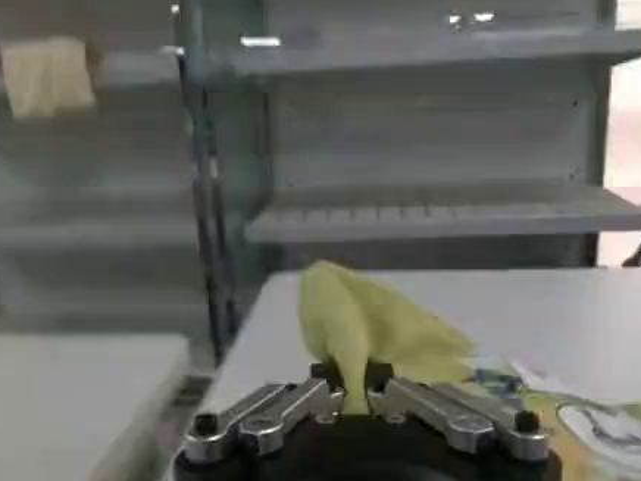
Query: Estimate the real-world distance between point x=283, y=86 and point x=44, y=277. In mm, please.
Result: 964 mm
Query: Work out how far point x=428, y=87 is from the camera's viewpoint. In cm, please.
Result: 132.3 cm
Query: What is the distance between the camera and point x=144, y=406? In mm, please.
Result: 357 mm
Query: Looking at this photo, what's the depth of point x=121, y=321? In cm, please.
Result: 150.8 cm
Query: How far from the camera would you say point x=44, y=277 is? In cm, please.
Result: 153.8 cm
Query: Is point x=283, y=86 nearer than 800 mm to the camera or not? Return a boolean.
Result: false
